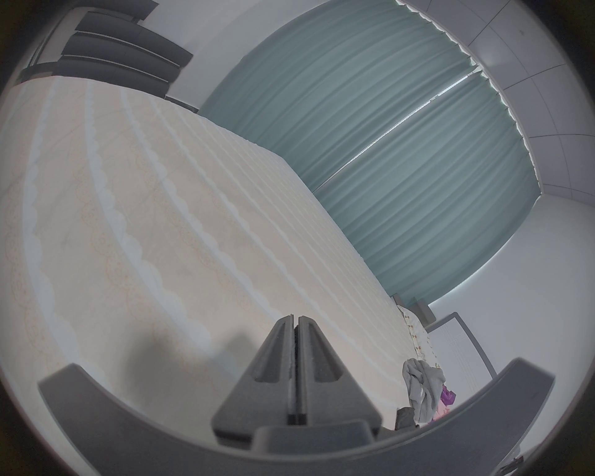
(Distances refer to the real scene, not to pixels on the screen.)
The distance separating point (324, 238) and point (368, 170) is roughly 98.2 centimeters.
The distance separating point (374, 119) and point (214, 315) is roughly 157.8 centimeters.
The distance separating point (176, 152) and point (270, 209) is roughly 20.7 centimeters.
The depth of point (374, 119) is 106.2 centimeters.
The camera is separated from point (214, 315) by 11.9 centimeters.
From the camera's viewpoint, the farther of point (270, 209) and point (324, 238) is point (324, 238).
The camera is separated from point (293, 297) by 22.1 centimeters.
